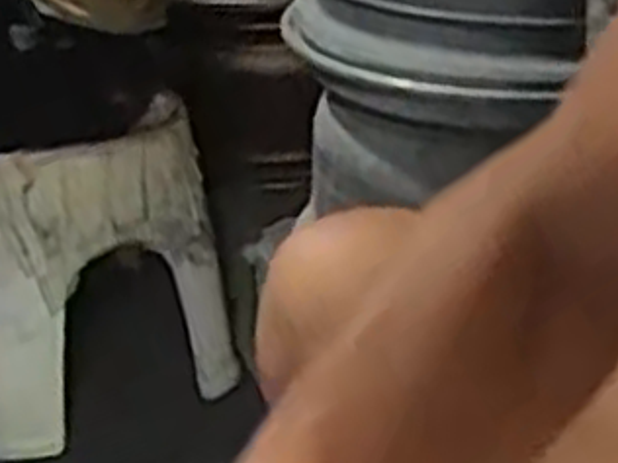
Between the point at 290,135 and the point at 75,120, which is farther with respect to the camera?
the point at 290,135

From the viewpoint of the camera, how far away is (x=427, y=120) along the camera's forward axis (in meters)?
0.872

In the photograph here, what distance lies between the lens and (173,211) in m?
1.215

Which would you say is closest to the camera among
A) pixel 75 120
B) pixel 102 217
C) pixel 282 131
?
pixel 102 217

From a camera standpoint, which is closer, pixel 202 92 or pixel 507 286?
pixel 507 286

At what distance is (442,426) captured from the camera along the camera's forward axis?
40.0 centimetres

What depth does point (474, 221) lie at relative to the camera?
41.1 centimetres

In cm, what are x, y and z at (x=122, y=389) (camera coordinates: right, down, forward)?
(-17.2, 14.6, 121.2)

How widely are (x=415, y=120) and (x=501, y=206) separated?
48.0 cm

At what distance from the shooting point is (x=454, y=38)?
0.854 m

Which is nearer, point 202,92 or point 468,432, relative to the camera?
point 468,432

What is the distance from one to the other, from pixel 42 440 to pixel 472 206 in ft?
2.736

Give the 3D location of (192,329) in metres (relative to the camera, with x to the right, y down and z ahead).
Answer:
(-0.111, 0.093, 1.249)

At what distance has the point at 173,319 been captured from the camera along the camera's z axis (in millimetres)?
1235

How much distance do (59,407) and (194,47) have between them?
612 mm

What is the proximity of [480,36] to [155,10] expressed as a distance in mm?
385

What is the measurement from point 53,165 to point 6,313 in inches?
5.42

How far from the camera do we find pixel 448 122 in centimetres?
86.3

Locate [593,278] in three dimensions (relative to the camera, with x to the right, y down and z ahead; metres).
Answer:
(0.084, 0.014, 0.387)

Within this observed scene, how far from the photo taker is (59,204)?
113.7 centimetres

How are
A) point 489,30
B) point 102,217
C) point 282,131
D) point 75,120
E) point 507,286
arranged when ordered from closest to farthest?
point 507,286 → point 489,30 → point 102,217 → point 75,120 → point 282,131

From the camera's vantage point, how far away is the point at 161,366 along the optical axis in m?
1.232

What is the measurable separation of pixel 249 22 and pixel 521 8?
0.846 m
